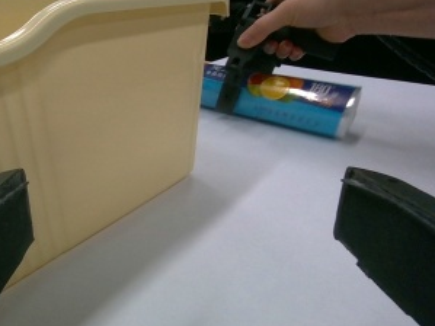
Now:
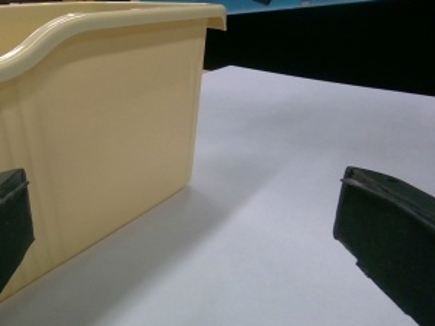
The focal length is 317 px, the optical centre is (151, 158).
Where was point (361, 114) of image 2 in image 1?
[363, 104]
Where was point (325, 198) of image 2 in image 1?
[327, 187]
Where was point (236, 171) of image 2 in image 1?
[238, 160]
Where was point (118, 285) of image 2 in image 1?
[122, 273]
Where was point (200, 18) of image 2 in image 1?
[203, 2]
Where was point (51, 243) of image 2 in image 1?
[54, 231]
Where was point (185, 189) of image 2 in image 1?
[187, 178]
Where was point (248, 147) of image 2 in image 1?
[249, 137]
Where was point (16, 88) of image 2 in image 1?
[19, 72]
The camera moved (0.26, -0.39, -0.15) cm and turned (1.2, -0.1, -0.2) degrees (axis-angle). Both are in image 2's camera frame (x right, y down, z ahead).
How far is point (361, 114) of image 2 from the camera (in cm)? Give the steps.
In image 1: (363, 104)
Lens distortion: small
Without the rotation = (363, 104) rotated by (-1.2, 0.1, 0.2) degrees = (363, 111)
Parallax in y = 111 - 114 = -3 px, too small to triangulate
Estimated depth ≈ 47.0 cm
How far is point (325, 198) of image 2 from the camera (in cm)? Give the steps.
In image 1: (327, 187)
Lens distortion: small
Without the rotation = (327, 187) rotated by (-1.2, 0.1, 0.2) degrees = (328, 194)
Parallax in y = 194 - 198 = -4 px, too small to triangulate
Estimated depth ≈ 28.6 cm
